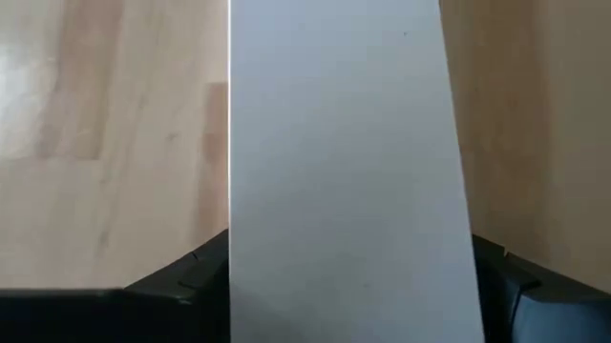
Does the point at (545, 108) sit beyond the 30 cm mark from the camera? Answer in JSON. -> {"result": false}
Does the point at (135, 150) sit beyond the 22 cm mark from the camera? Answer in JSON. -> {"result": false}
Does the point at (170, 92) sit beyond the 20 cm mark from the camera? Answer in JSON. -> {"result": false}
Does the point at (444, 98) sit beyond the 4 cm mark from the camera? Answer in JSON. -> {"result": true}
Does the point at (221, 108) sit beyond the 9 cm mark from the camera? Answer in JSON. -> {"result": true}
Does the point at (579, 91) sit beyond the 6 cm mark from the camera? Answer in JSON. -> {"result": true}
